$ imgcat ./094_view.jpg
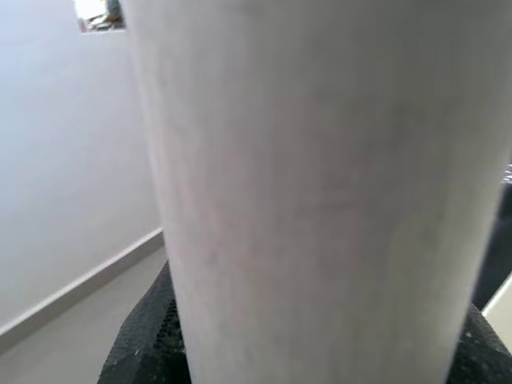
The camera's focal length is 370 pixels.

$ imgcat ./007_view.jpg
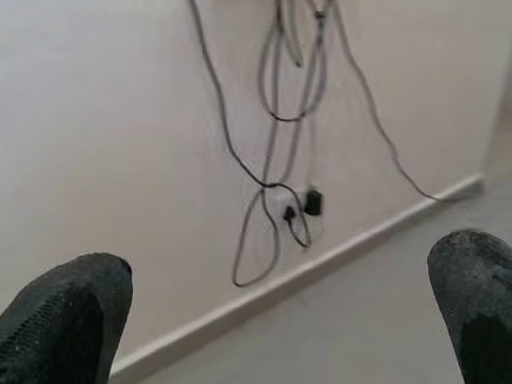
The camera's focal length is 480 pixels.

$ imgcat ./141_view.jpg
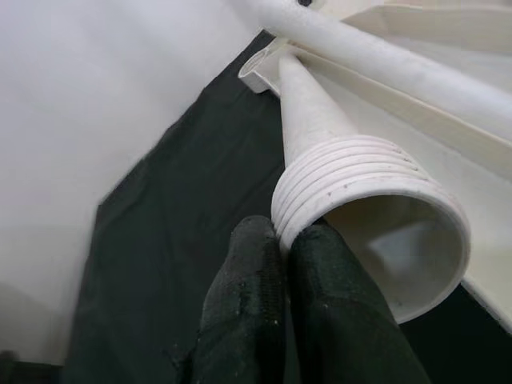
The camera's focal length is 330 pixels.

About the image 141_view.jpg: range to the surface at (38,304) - 77.7 cm.
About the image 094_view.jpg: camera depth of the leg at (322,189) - 4.7 cm.
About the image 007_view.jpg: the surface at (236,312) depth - 108.7 cm.
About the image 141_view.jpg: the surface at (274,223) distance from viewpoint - 8.8 cm.
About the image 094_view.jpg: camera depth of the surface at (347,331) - 5.6 cm.
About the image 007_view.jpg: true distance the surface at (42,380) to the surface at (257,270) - 104.7 cm.
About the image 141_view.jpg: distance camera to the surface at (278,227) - 8.4 cm.
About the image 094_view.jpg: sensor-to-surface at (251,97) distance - 4.5 cm.
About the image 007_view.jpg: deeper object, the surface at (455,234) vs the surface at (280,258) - The surface at (280,258).
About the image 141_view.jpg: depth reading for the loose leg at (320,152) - 9.0 cm.
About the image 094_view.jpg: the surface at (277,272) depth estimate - 5.3 cm.
